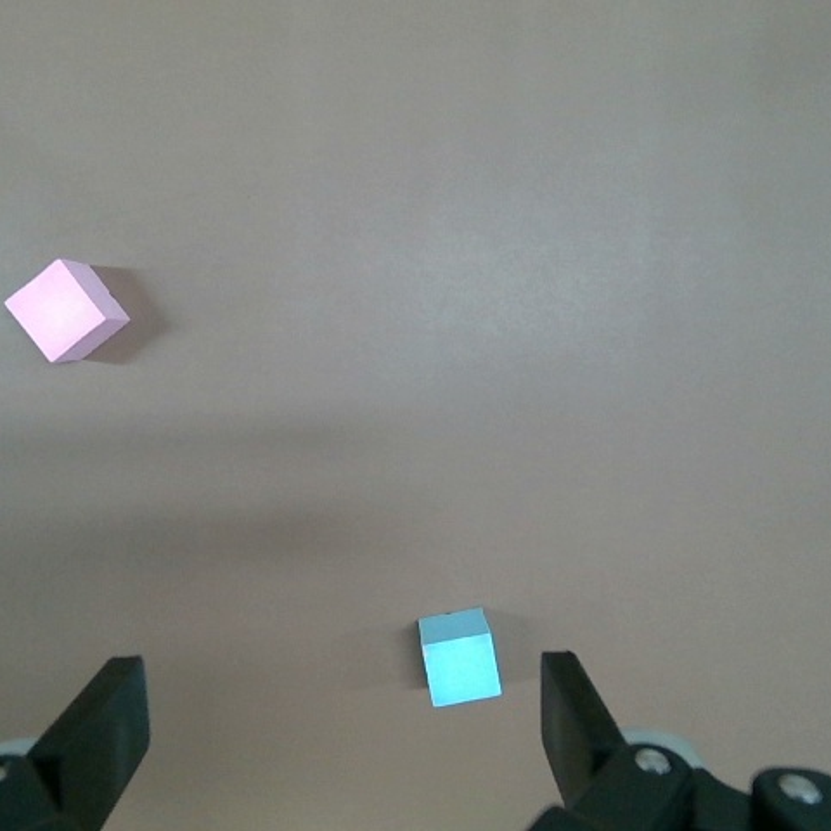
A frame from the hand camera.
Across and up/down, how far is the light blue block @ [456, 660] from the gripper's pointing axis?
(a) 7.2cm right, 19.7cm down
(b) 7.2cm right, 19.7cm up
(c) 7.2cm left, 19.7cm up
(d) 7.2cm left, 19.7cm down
a
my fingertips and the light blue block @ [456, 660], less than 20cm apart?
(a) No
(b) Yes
a
